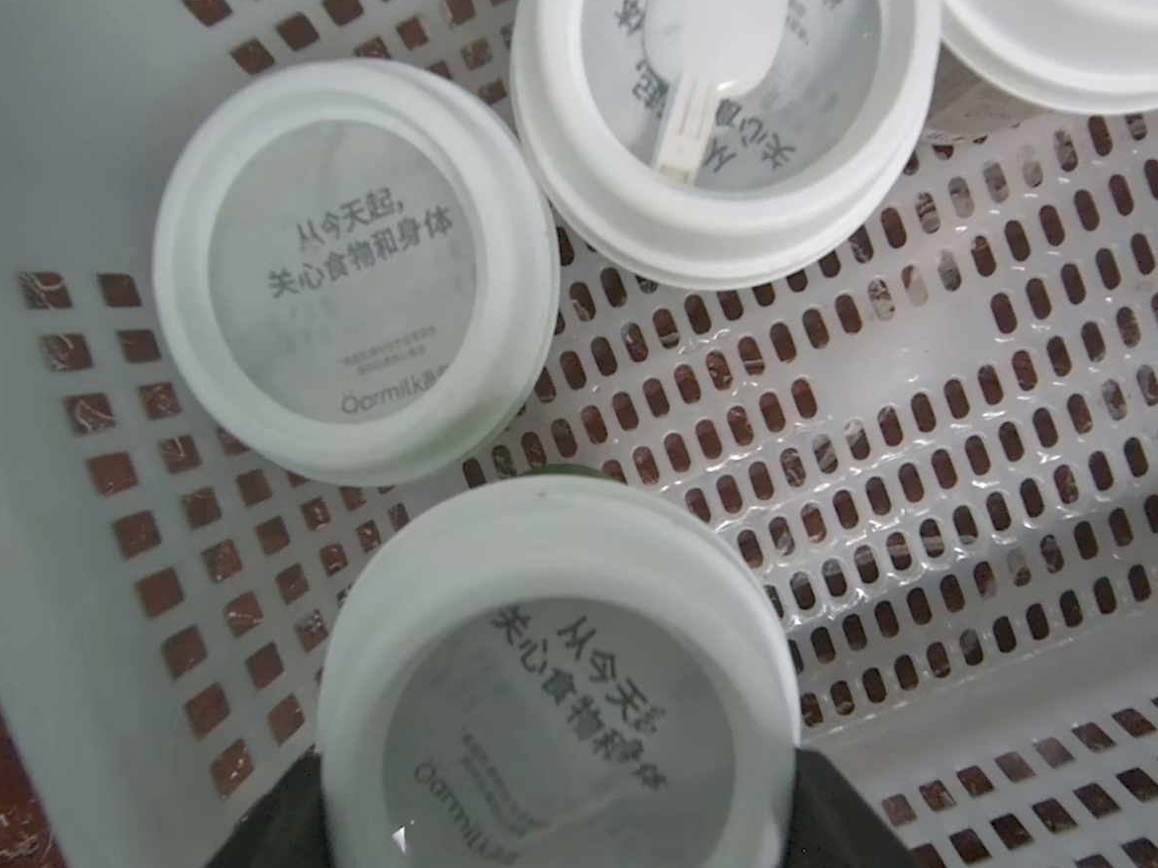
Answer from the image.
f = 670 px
[INFO] width of the yogurt cup near 355,234 in scene: 3 in.
[INFO] closer to camera (the yogurt cup near 355,234 vs the pale perforated plastic basket): The yogurt cup.
